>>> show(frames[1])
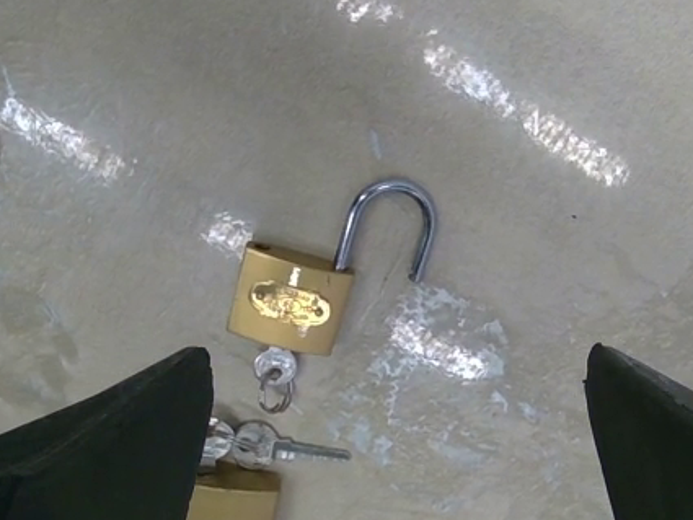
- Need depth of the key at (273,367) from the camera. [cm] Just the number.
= 23.1
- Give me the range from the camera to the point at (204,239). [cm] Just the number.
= 22.2
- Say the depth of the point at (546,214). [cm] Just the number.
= 21.3
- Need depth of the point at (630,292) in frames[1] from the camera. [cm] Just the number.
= 22.0
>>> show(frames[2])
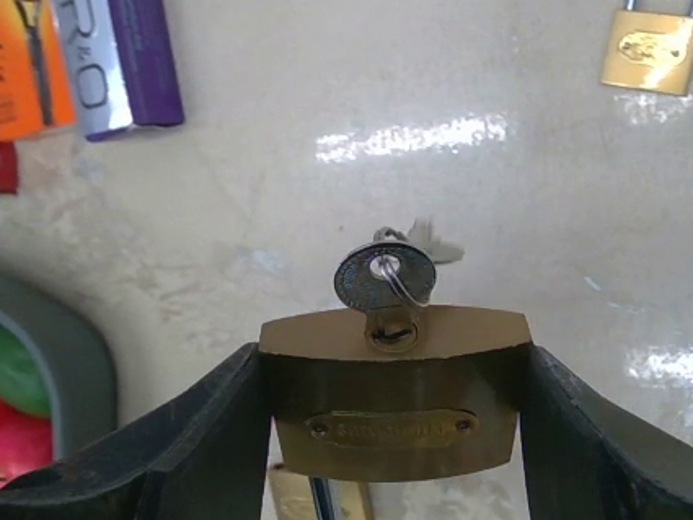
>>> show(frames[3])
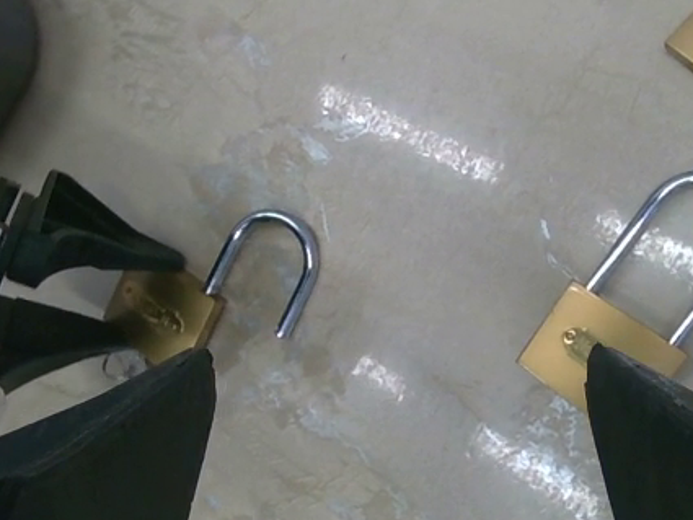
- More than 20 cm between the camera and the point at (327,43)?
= Yes.
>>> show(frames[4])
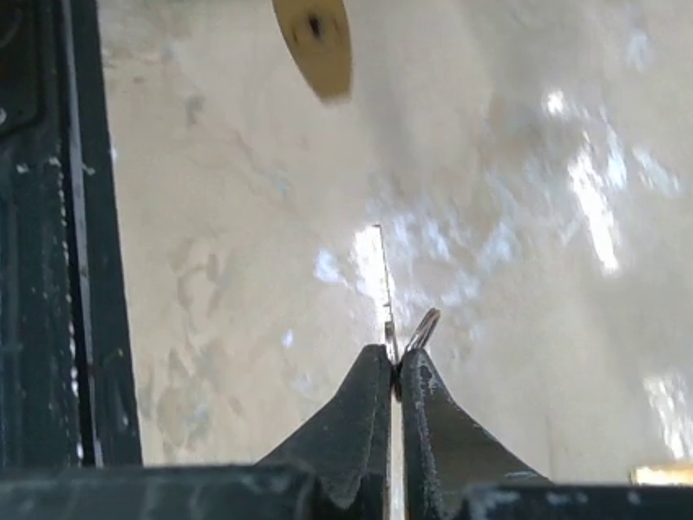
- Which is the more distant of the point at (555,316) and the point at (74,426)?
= point at (74,426)
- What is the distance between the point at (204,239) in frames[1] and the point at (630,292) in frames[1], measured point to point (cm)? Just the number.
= 14.9
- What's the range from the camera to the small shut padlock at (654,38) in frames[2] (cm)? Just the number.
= 25.8
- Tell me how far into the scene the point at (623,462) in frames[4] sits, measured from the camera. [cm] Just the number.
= 28.4
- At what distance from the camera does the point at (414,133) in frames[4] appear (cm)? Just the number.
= 38.0
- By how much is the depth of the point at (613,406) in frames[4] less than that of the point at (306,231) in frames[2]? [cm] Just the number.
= 8.4
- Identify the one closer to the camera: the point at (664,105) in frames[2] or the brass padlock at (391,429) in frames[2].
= brass padlock at (391,429) in frames[2]
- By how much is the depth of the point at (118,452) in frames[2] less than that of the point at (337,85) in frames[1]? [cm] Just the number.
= 11.8
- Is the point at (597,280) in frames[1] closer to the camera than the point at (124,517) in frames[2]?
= No.
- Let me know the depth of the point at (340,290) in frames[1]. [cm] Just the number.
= 21.5
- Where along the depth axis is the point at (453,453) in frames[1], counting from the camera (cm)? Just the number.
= 24.2
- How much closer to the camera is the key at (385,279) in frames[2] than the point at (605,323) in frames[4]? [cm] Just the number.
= 17.9
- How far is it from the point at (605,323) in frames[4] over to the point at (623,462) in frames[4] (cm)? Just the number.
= 6.6
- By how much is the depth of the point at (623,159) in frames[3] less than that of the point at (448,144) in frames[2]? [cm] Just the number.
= 4.8
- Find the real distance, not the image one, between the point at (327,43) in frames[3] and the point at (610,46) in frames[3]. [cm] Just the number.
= 14.5
